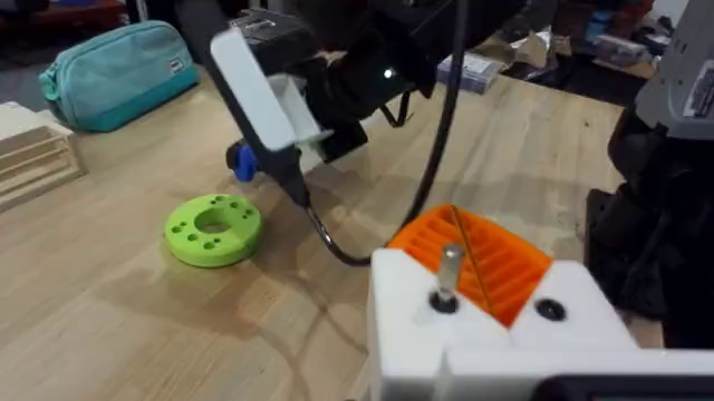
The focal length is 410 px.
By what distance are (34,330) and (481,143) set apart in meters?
0.570

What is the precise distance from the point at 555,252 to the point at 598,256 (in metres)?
0.041

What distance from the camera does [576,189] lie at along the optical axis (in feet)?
1.793

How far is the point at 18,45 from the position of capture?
4.484ft

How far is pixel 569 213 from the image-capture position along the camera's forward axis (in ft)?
1.645

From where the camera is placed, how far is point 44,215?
0.396 meters

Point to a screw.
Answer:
(446, 267)

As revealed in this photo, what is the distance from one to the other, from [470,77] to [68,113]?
652 millimetres

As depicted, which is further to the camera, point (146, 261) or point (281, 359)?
point (146, 261)

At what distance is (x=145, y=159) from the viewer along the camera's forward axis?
48.8 cm

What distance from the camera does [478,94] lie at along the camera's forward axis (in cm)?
78.5

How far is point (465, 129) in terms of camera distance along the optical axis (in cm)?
65.4

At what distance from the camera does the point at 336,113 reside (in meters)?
0.368

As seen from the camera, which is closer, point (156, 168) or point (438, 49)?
point (438, 49)

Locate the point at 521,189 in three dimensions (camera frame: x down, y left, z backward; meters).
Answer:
(-0.019, -0.219, -0.530)

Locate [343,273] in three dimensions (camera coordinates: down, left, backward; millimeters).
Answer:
(64, 10, -380)

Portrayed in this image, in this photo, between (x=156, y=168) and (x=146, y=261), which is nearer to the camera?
(x=146, y=261)

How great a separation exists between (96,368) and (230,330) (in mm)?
92
